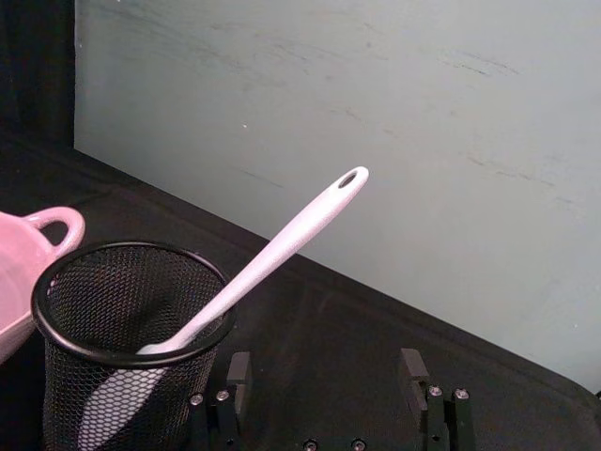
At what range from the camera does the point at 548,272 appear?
2.193ft

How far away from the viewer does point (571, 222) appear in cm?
62.5

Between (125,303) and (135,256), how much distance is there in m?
0.032

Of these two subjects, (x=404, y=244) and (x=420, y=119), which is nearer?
(x=420, y=119)

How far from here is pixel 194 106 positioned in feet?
2.463

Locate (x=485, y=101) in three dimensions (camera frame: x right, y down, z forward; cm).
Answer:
(30.2, -20.2, 59.7)

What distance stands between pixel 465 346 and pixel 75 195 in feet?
1.531

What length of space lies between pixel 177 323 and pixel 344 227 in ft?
1.840

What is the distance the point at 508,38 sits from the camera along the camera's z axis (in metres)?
0.557

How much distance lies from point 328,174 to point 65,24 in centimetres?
59.8

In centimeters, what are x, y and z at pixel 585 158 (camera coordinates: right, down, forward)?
(45.6, -10.9, 58.5)

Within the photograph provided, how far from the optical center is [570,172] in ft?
1.967

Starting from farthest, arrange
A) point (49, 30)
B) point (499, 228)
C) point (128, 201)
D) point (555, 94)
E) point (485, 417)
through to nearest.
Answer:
point (49, 30) > point (499, 228) > point (555, 94) > point (128, 201) > point (485, 417)

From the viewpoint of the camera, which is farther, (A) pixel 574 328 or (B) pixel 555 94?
(A) pixel 574 328

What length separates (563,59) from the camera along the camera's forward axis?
54.7cm

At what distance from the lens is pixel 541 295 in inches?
27.15

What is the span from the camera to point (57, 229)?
0.361 meters

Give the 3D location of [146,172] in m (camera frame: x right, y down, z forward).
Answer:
(-0.354, -0.124, 0.848)

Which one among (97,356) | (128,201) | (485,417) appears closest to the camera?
(97,356)

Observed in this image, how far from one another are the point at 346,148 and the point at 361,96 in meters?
0.097

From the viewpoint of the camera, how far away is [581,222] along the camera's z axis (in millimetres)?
620

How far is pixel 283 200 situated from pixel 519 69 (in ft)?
1.539

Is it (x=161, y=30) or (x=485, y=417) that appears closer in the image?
(x=485, y=417)
